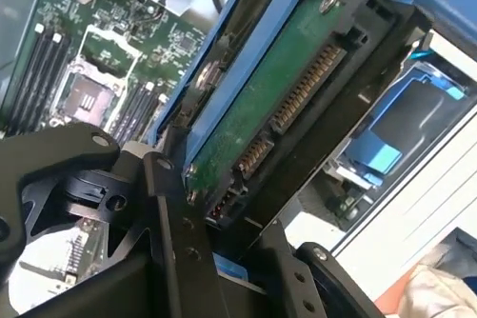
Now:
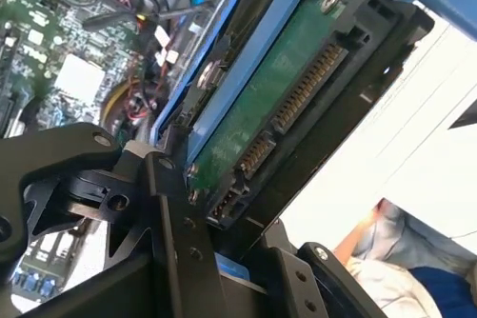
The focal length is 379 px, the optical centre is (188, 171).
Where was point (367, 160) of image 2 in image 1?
[453, 189]
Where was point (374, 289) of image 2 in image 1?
[427, 296]
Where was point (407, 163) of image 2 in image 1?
out of view
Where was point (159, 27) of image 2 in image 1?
hidden
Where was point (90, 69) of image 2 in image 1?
hidden
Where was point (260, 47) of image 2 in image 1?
moved
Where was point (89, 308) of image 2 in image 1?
on the gripper
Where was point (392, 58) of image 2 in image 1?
on the gripper
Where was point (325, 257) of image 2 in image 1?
on the gripper
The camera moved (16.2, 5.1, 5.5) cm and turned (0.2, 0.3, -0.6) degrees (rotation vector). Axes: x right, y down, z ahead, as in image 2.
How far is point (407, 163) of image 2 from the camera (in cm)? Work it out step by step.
In image 1: out of view, so can't triangulate
Depth by eye ≈ 56.0 cm
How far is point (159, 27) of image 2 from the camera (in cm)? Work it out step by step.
In image 1: hidden, so can't triangulate
Depth by eye ≈ 37.7 cm
